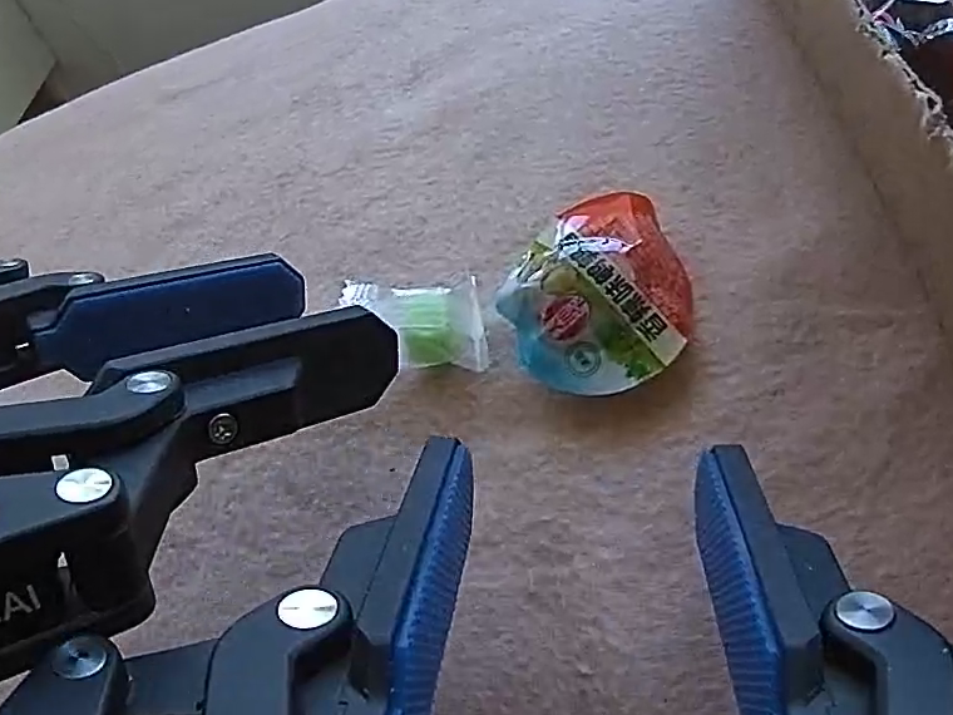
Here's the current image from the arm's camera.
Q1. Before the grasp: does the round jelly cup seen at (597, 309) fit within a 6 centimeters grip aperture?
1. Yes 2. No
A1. 1

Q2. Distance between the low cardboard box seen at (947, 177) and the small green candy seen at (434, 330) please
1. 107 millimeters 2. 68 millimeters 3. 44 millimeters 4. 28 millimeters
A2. 1

